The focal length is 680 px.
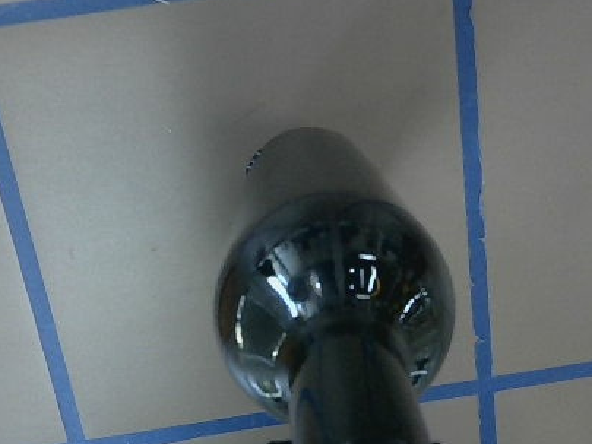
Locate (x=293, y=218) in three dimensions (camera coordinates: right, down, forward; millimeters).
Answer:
(-1, -1, 204)

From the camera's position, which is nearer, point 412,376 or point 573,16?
point 412,376

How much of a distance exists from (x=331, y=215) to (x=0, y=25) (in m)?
0.225

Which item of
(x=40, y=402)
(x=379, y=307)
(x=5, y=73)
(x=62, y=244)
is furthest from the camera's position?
(x=40, y=402)

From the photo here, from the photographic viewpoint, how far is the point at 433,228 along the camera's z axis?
373mm

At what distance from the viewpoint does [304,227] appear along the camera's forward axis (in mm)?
199

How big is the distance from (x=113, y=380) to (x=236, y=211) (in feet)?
0.406

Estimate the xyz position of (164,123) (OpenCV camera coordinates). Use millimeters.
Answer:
(-68, -51, 352)

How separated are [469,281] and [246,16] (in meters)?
0.188

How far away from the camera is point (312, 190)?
0.218 m

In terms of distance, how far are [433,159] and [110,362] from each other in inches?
8.40

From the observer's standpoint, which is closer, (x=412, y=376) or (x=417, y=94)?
(x=412, y=376)

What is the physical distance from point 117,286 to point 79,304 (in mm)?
24

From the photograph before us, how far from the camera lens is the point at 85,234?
36.5cm

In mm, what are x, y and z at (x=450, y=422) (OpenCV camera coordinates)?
(94, 122, 406)

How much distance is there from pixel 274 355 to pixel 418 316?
4.4cm

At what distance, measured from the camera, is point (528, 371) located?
39.9cm

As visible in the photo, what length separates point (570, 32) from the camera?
1.144 feet

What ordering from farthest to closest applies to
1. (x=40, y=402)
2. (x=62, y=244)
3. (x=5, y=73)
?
1. (x=40, y=402)
2. (x=62, y=244)
3. (x=5, y=73)

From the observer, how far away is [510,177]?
0.368 m

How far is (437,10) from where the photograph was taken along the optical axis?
0.343 meters

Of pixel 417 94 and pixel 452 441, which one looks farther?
pixel 452 441

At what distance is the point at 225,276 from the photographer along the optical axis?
0.676ft
